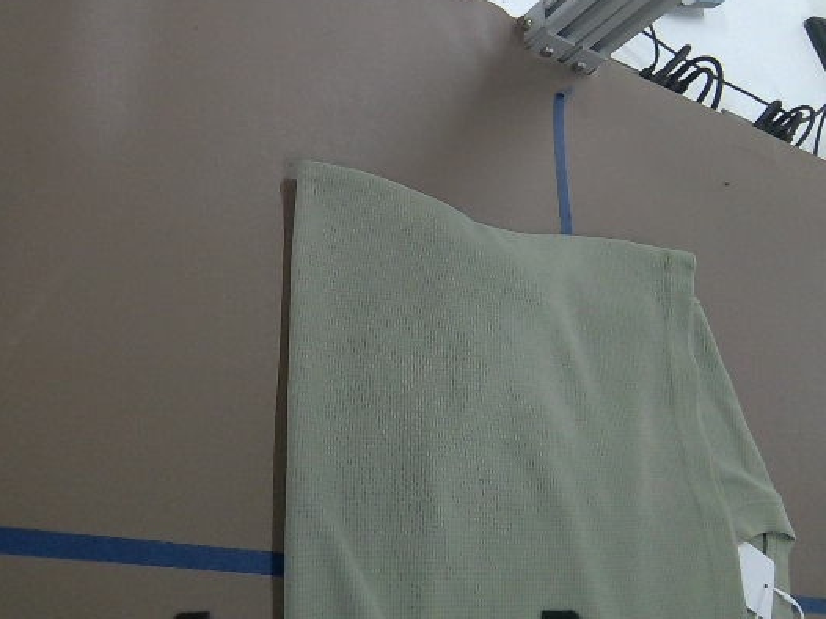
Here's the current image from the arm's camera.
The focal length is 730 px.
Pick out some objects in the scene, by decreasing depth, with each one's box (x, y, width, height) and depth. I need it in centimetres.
black cable: [787, 105, 28, 38]; 78.8 cm
black cable: [754, 99, 30, 39]; 78.6 cm
black cable: [650, 44, 41, 44]; 73.0 cm
green cloth: [286, 163, 507, 456]; 41.8 cm

